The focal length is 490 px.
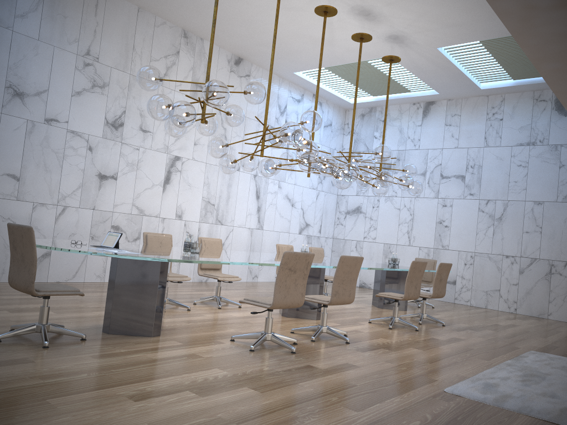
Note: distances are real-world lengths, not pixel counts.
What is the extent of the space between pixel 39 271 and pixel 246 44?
588cm

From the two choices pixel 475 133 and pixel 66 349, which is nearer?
pixel 66 349

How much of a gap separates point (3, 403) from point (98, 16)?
721cm

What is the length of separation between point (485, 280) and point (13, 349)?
10023 millimetres

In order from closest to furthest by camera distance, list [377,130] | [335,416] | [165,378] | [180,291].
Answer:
[335,416] → [165,378] → [180,291] → [377,130]

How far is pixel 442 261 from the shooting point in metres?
12.0

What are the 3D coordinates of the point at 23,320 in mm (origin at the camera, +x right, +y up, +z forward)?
(-2641, -1100, 4988)

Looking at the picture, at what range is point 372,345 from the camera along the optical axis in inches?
222

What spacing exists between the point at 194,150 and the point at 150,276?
18.2 ft

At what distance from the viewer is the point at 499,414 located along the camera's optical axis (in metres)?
3.60

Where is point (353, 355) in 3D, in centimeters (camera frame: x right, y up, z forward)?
(71, -146, 501)

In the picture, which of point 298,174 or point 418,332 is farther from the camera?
point 298,174

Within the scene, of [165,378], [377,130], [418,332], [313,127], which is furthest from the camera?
[377,130]

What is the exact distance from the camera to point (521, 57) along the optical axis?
9581 millimetres

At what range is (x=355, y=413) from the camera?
10.8 ft

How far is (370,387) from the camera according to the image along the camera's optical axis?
3.93 meters

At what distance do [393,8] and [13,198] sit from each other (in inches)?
262

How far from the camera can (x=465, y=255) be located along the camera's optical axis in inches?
457

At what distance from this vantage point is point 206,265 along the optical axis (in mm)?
7537

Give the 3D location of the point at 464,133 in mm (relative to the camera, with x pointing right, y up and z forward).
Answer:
(4404, 1922, 11962)

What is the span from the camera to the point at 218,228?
1068 cm

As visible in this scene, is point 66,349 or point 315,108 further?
point 315,108

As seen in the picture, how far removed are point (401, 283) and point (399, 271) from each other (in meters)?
0.23
